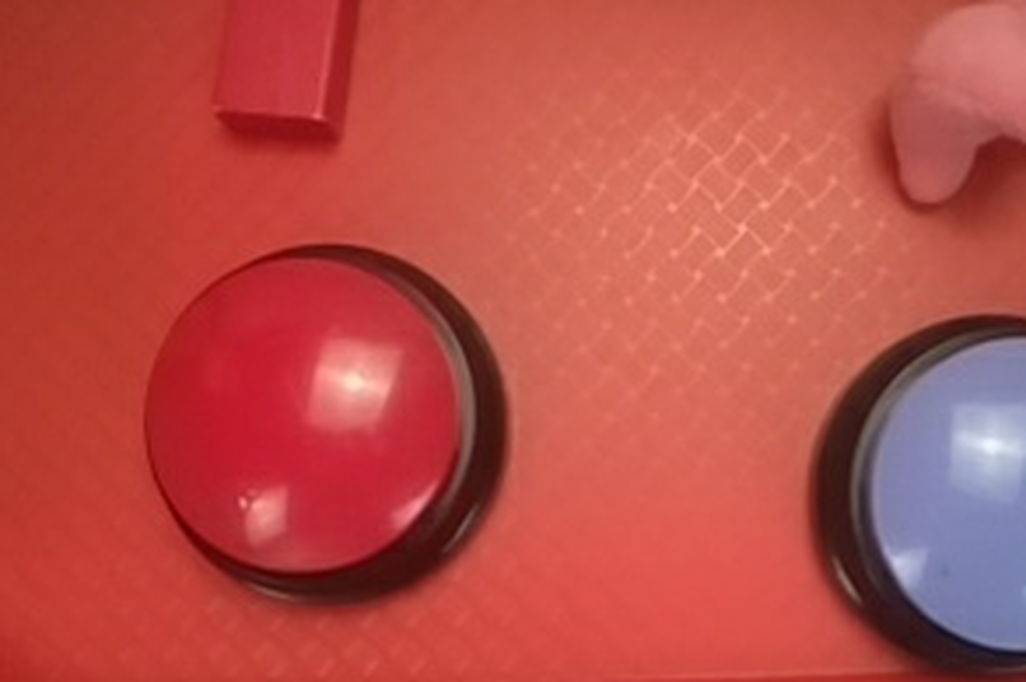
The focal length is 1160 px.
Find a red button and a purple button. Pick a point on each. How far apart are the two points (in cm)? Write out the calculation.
Red button: at (313, 410), depth ≈ 25.7 cm
Purple button: at (1010, 487), depth ≈ 25.5 cm
Difference in the image plane ≈ 15.5 cm
Depth difference = 25.7 - 25.5 = 0.2 cm
Distance = √(difference in the image plane² + depth difference²) = √(15.5² + 0.2²) = 15.5 cm
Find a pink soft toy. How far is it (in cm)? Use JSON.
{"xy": [1003, 78], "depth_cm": 24.4}
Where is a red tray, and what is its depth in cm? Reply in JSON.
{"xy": [611, 673], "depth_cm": 28.6}
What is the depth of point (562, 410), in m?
0.288
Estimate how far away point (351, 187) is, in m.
0.289
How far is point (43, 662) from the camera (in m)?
0.284
